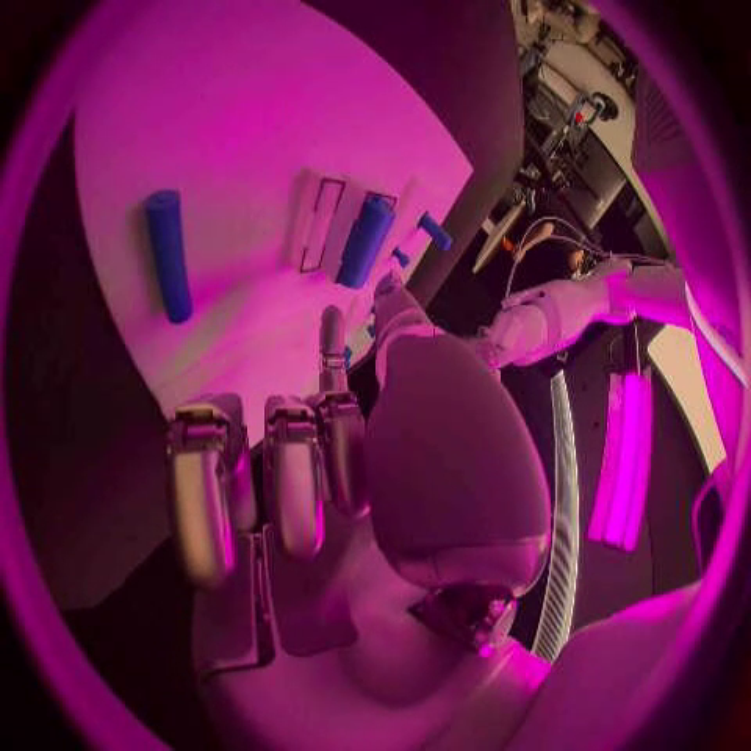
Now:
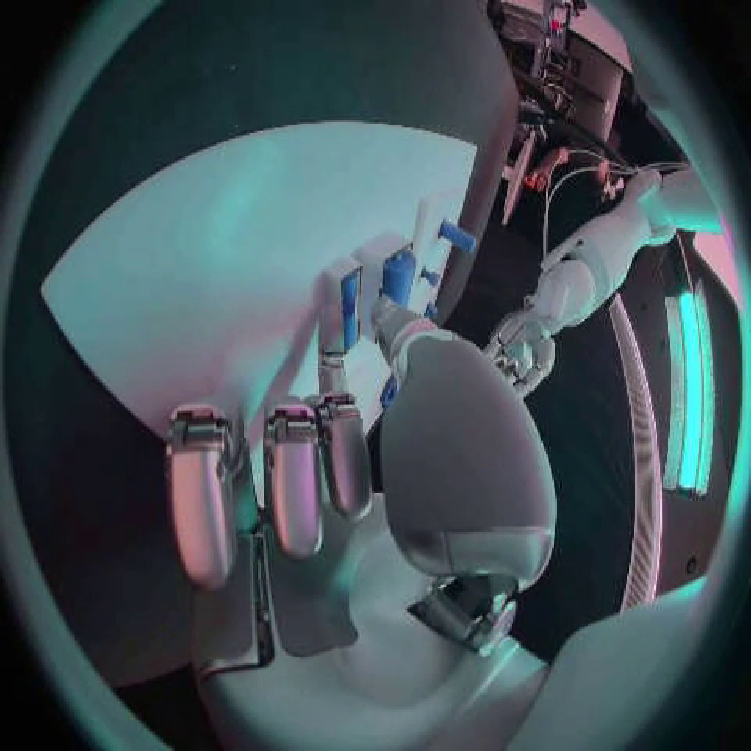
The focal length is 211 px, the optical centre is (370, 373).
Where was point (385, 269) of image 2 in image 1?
[366, 201]
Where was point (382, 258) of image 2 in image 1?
[366, 188]
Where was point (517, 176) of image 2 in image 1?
[497, 233]
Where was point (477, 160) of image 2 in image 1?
[471, 182]
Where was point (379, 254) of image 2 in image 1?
[364, 182]
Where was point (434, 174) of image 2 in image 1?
[430, 160]
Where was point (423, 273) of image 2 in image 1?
[396, 251]
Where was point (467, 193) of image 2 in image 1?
[452, 206]
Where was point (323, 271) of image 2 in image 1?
[306, 167]
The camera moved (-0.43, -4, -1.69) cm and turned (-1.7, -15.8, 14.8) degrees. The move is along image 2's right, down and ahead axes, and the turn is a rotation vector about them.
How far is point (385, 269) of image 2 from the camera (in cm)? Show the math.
Same point in image 1: (366, 201)
Lens distortion: too large to triangulate
Depth ≈ 13.7 cm
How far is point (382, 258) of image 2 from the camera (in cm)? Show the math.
Same point in image 1: (366, 188)
Lens distortion: too large to triangulate
Depth ≈ 13.1 cm
